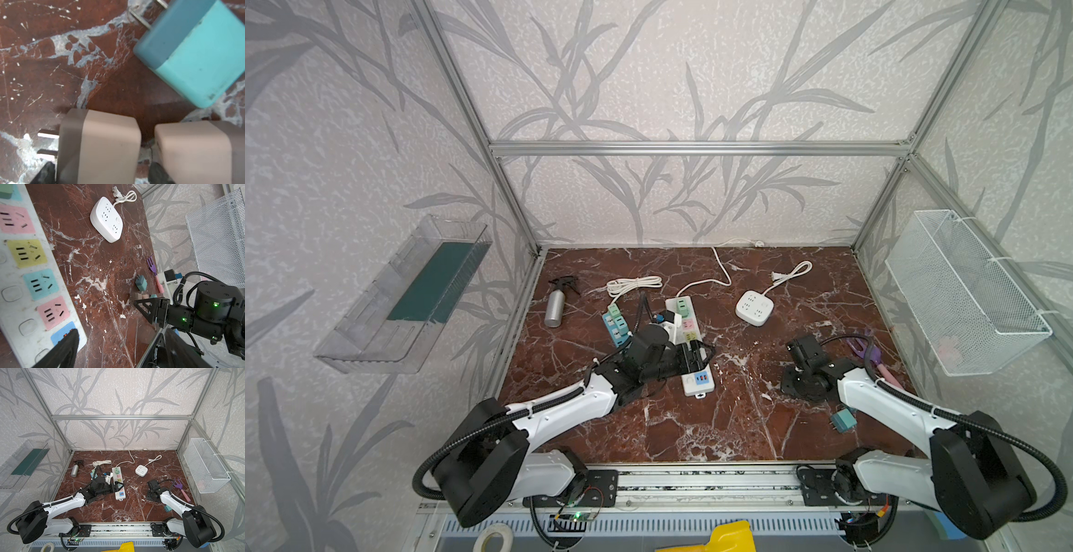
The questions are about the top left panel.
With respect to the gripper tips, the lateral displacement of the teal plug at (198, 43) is 5cm right.
